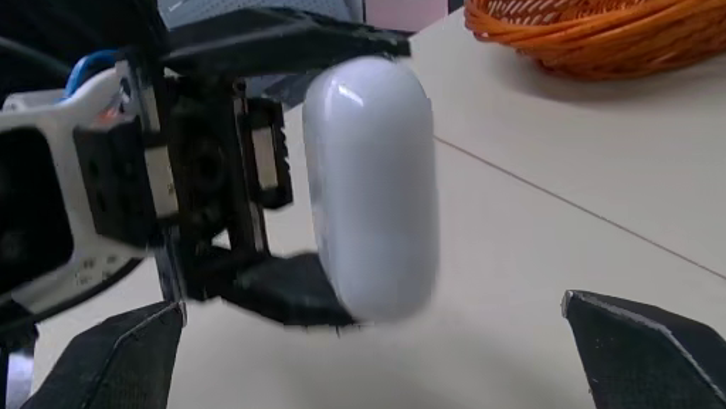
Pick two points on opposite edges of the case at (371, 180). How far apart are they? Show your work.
Real size ~ 5.0 cm
Edge pixels: (364, 59), (381, 321)
Size in the image = sqrt((381 - 364)**2 + (321 - 59)**2) = 263 px
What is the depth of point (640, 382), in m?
0.079
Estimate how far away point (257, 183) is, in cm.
17.0
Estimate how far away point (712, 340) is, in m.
0.072
